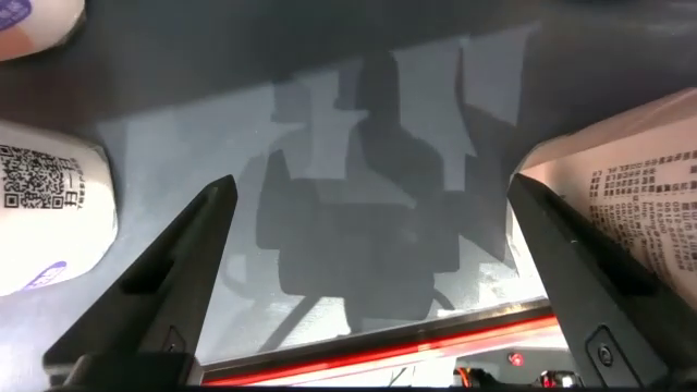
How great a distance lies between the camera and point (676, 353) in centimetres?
6.4

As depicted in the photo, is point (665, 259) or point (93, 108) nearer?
point (665, 259)

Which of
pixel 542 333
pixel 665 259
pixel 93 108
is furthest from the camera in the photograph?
pixel 93 108

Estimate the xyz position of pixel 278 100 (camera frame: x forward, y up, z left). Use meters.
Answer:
(0.186, 0.054, 0.036)

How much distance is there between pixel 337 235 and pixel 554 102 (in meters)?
0.13

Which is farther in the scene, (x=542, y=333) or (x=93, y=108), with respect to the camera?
(x=93, y=108)

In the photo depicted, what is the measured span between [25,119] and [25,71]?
2.8cm

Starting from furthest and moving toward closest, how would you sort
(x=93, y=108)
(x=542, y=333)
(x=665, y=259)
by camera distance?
1. (x=93, y=108)
2. (x=542, y=333)
3. (x=665, y=259)

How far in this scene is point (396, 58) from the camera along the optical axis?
18.4 centimetres

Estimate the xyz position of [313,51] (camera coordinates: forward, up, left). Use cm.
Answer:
(18.7, 8.0, 1.8)

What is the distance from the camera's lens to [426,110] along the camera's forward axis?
0.595 ft

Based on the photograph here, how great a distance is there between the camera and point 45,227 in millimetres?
146

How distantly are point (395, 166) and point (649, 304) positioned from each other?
0.12 metres

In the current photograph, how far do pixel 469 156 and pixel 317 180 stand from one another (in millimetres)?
77

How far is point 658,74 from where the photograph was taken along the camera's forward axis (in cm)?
17.6

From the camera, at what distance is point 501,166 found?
17.7cm

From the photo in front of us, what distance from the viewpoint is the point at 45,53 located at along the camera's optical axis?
198 millimetres

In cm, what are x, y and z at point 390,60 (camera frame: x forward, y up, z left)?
(18.5, 7.4, -2.2)

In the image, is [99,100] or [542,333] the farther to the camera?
[99,100]

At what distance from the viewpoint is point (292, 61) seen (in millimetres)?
187

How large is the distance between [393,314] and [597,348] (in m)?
0.10

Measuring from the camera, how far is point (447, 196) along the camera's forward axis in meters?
0.18

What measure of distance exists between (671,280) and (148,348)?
0.11 m
